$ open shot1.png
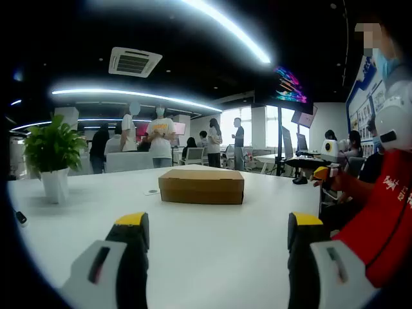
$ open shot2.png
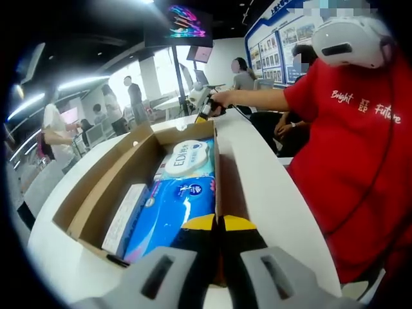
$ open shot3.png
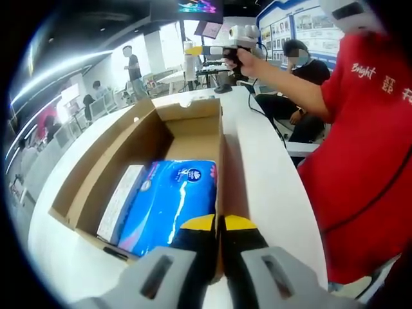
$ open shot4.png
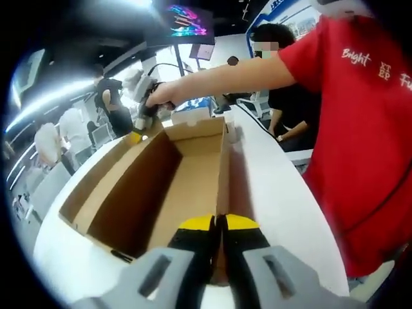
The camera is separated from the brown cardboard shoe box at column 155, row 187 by 0.7 feet.
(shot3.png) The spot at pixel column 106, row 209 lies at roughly 0.4 feet from the camera.
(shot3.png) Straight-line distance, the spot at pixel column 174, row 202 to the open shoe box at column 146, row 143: 0.5 feet.
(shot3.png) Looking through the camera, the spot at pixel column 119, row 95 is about 10.3 feet away.
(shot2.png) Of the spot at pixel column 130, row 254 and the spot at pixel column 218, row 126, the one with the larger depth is the spot at pixel column 218, row 126.
